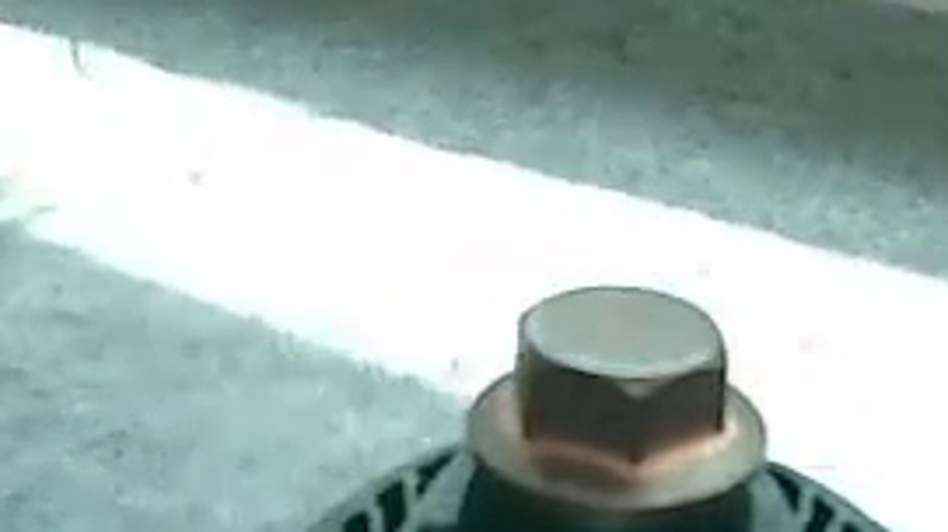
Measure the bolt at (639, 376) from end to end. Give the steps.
Real size: about 1.5 cm
Endpoints: (515, 376), (725, 376)
Size in pixels = 725 - 515 = 210 px
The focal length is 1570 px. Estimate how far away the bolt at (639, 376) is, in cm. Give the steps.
Distance = focal length * real size / size in pixels = 1570 * 1.5 / 210 = 11.2 cm
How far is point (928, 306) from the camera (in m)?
0.352
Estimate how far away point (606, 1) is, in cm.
47.7
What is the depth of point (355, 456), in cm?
30.2
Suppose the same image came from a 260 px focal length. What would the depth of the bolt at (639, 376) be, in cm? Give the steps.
Distance = focal length * real size / size in pixels = 260 * 1.5 / 210 = 1.9 cm
